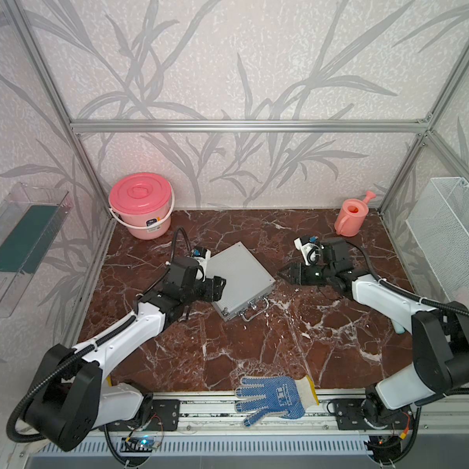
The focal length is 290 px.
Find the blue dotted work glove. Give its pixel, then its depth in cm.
(281, 396), 77.7 cm
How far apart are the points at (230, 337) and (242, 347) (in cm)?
4.8
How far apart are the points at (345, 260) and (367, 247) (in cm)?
45.3
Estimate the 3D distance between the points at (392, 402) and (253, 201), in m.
0.851
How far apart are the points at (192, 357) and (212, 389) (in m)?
0.105
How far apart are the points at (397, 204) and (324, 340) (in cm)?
67.3
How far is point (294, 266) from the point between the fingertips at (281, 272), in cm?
9.2
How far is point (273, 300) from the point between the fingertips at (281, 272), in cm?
12.5
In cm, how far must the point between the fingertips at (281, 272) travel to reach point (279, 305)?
13.0
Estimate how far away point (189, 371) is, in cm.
82.3
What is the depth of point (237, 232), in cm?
116.6
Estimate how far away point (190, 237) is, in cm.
114.2
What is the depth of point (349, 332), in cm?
89.6
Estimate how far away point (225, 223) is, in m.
1.195
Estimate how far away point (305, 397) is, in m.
0.776
